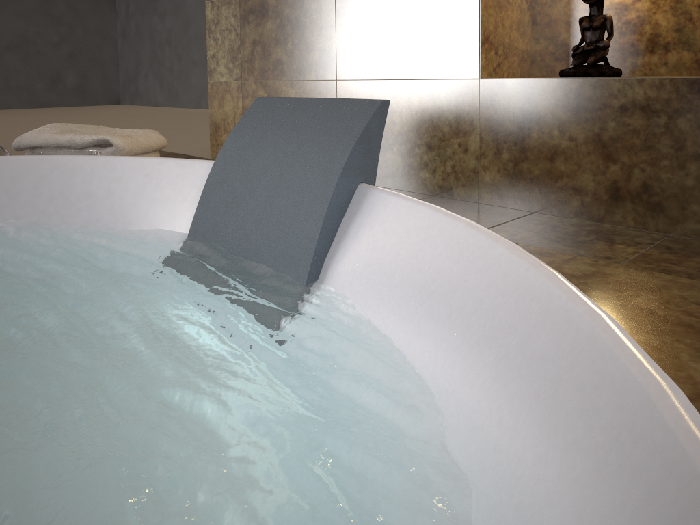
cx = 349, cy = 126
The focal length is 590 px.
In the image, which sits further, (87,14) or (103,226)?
(87,14)

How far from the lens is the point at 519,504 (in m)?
0.33

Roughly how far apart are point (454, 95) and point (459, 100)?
23 mm

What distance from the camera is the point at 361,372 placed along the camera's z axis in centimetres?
57

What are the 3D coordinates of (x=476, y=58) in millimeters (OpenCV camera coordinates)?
(358, -192, 1668)

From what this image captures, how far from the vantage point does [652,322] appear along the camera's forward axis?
58cm

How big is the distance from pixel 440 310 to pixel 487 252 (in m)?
0.07

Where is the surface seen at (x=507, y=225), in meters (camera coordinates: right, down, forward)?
(0.38, 0.24, 1.44)

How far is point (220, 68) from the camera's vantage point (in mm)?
2614

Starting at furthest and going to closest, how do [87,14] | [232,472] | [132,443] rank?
[87,14] → [132,443] → [232,472]

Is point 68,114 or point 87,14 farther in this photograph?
point 87,14

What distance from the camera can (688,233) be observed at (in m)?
1.31

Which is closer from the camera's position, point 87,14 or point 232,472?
point 232,472

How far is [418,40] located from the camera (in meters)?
1.81

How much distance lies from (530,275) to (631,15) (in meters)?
1.38

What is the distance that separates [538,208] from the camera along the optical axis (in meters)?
1.56

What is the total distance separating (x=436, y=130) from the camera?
1787mm

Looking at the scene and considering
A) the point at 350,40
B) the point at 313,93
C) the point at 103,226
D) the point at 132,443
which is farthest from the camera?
the point at 313,93

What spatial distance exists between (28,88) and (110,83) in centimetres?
112

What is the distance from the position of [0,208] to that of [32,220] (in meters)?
0.08

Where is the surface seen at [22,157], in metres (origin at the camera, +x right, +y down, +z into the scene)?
(-0.69, 0.07, 1.25)

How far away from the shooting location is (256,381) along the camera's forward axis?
0.54m

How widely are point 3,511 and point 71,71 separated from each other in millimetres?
8866
